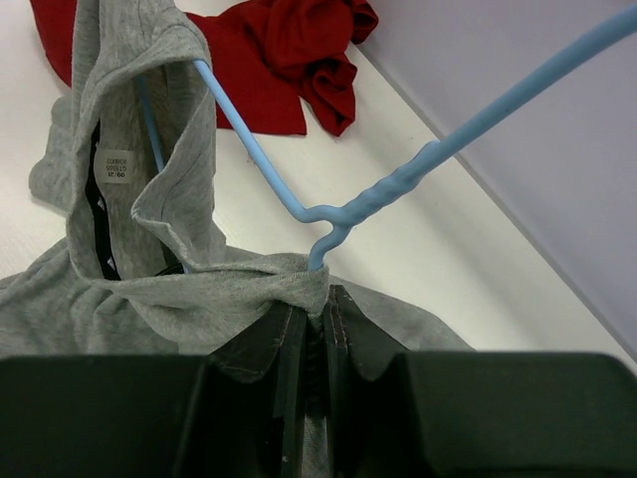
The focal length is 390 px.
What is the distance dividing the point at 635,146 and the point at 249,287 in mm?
503

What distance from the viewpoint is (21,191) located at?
0.341 metres

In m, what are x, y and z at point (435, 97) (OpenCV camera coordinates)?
(0.173, -0.202, 0.562)

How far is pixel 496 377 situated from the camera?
0.031 m

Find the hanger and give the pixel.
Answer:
[398, 179]

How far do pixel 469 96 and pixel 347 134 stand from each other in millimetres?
179

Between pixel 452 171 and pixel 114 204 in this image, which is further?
pixel 452 171

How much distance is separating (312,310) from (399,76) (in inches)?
21.74

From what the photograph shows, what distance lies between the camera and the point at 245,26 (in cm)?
45.7

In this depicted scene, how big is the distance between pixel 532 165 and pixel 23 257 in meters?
0.579

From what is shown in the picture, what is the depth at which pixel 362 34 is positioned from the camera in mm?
549

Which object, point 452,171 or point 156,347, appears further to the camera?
point 452,171

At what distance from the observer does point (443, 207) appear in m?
0.514

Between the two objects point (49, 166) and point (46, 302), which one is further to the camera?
point (49, 166)

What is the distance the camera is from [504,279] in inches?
19.83

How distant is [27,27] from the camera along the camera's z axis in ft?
1.326

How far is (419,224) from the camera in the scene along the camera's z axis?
48.9cm

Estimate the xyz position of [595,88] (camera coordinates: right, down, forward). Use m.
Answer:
(0.309, -0.165, 0.427)
